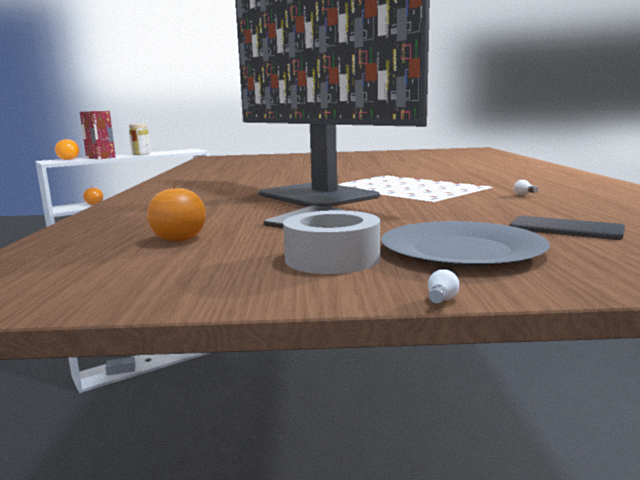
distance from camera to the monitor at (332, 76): 37.5in.
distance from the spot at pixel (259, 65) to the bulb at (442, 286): 32.6in.
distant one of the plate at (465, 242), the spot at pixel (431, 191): The spot at pixel (431, 191).
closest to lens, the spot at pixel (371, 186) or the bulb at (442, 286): The bulb at (442, 286).
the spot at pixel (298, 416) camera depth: 69.8in.
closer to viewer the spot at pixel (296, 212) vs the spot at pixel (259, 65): The spot at pixel (296, 212).
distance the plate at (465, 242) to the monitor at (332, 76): 17.5in.
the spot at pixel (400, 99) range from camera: 32.7in.
